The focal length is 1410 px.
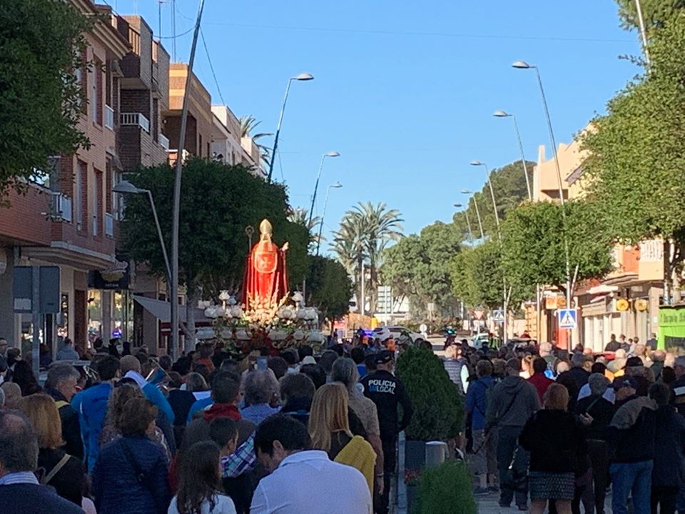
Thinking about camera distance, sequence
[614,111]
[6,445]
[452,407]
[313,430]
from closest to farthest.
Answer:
[6,445] → [313,430] → [452,407] → [614,111]

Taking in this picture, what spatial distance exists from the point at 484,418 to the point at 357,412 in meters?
8.36

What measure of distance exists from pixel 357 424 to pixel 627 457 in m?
4.85

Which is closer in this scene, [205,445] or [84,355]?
[205,445]

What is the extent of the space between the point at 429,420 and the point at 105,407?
627 centimetres

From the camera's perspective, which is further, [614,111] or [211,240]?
[211,240]

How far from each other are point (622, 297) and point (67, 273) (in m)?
29.6

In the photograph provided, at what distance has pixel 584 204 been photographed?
47875 mm

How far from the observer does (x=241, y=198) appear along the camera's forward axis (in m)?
45.1

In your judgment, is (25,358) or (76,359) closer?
(76,359)

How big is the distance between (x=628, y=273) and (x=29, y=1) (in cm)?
3763

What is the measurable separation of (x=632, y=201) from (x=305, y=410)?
26027 mm

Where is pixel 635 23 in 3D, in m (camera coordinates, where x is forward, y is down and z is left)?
(47.22, -7.82, -9.84)

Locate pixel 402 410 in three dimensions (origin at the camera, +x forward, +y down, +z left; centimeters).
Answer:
(1285, 140, -55)

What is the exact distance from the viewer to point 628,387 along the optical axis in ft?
45.3

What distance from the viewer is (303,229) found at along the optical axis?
57219 millimetres

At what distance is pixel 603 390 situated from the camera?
1449 cm

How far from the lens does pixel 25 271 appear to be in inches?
659

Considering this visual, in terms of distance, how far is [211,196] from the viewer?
147 ft

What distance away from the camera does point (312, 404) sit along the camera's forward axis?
815 cm

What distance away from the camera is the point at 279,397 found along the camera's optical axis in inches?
432

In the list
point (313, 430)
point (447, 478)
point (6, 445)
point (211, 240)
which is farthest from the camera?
point (211, 240)

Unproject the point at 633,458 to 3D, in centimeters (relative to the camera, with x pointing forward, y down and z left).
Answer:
(1316, 189, -272)
